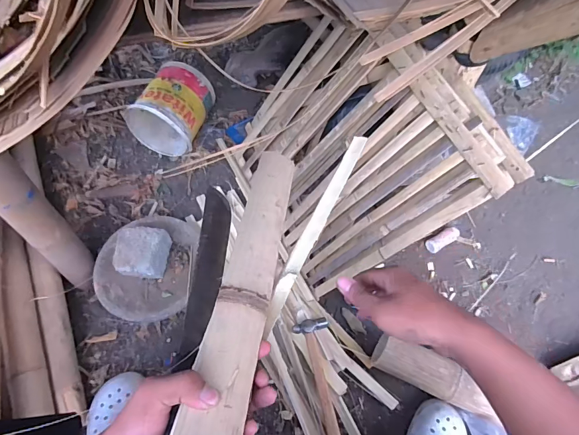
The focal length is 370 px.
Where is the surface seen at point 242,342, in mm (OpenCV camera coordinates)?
(-43, 114, 338)

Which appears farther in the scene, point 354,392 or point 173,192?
point 173,192

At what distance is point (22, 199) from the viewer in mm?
612

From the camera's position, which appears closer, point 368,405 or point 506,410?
point 506,410

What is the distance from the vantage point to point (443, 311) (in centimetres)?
34.7

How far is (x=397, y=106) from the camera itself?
27.48 inches

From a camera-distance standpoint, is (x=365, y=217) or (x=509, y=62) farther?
(x=509, y=62)

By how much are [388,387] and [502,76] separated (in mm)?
1029

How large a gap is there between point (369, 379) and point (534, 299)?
0.455 metres

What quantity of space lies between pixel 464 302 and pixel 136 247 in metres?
0.771

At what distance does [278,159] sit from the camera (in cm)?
53.8

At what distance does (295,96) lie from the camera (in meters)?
0.876

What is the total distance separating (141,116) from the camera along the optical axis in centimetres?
100.7

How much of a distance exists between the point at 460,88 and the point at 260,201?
0.424 meters

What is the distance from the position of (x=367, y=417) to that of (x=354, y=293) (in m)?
0.522

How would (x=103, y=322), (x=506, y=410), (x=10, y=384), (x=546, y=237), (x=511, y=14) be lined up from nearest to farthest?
(x=506, y=410), (x=511, y=14), (x=10, y=384), (x=103, y=322), (x=546, y=237)

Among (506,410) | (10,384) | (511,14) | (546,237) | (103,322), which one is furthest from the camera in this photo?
(546,237)

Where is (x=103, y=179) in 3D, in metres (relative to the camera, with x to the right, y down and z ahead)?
(-0.505, -0.103, 1.005)

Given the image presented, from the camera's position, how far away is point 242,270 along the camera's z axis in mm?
396

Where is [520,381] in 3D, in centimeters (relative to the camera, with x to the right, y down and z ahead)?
(18.5, 13.1, 29.7)

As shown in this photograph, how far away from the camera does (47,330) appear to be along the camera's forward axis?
0.755 meters

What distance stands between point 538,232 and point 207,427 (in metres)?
1.019

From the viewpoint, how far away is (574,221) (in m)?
0.994
